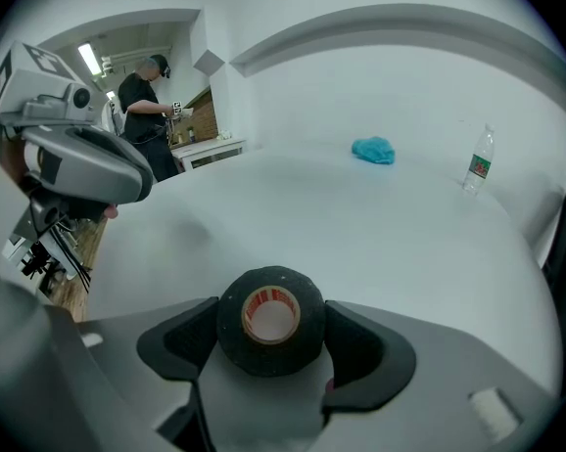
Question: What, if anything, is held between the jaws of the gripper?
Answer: The gripper is holding a roll of black tape.

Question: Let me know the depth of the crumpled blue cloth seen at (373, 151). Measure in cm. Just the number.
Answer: 41.1

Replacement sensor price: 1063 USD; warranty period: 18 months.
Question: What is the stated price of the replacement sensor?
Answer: The stated price of the replacement sensor is 1063 USD.

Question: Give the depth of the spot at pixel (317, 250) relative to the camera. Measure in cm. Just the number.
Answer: 15.1

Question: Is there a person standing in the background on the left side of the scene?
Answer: Yes, a person is standing in the background on the left.

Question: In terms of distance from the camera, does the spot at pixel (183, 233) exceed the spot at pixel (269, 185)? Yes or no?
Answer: no

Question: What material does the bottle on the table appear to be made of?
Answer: Clear plastic

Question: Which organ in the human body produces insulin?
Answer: Insulin is produced by the pancreas.

